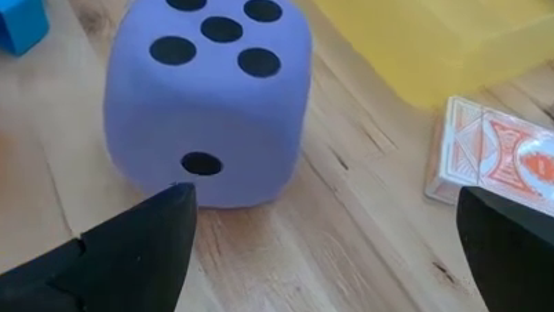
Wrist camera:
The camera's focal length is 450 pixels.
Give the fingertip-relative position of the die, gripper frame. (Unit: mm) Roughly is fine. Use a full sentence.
In gripper coordinates, the offset from the fingertips to the die is 40mm left, 9mm up and 58mm forward.
